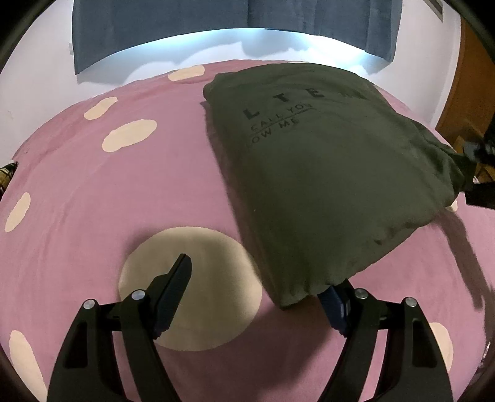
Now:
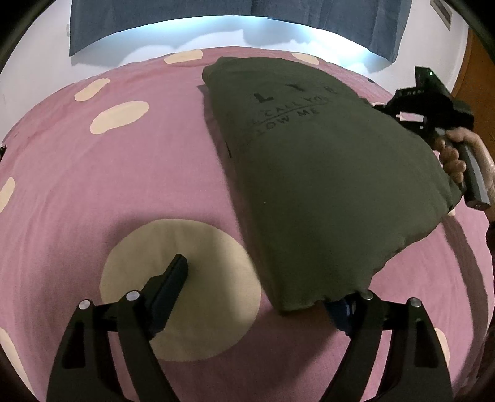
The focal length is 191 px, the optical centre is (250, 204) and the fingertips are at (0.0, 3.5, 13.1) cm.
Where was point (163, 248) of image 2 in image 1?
[174, 251]
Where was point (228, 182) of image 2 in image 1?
[231, 190]
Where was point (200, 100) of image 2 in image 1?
[202, 116]
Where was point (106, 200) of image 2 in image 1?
[121, 211]
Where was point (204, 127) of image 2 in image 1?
[207, 141]
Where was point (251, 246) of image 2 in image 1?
[253, 247]
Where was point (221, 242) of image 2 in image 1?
[225, 244]
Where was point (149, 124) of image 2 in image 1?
[157, 140]
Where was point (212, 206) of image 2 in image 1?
[217, 212]
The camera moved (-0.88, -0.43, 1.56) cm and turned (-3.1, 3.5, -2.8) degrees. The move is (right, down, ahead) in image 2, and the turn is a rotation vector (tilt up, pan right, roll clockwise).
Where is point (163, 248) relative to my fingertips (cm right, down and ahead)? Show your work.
In image 1: (174, 251)
Lens distortion: small
Without the rotation = (174, 251) rotated by (3.1, -3.5, 2.8) degrees = (159, 237)
Parallax in y = 237 - 248 = -11 px
Pixels from centre = 237 - 204 = 33 px
Depth = (focal length * move down - pixels from centre * move ahead) / parallax = (191 * (-0.43) - 33 * 1.56) / (-11) = (-82.13 - 51.48) / (-11) = -133.61 / (-11) = 12.1 cm
Right of the camera ≈ -6.0 cm
Down from the camera ≈ 3.1 cm
Offset = (right, down, depth) - fingertips = (-6.0, 3.1, 12.1) - (0.0, 3.5, 13.1) = (-6.0, -0.4, -1.0) cm
Between the fingers? no
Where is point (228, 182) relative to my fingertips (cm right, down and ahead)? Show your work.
In image 1: (231, 190)
Lens distortion: small
Without the rotation = (231, 190) rotated by (3.1, -3.5, 2.8) degrees = (220, 178)
Parallax in x = 220 - 228 = -8 px, too small to triangulate
Depth by eye ≈ 15.3 cm
Right of the camera = (x - centre x) * depth / focal length = (228 - 250) * 15.3 / 191 = -1.8 cm
Down from the camera = (y - centre y) * depth / focal length = (182 - 204) * 15.3 / 191 = -1.8 cm
Offset = (right, down, depth) - fingertips = (-1.8, -1.8, 15.3) - (0.0, 3.5, 13.1) = (-1.8, -5.3, 2.2) cm
Between the fingers? no
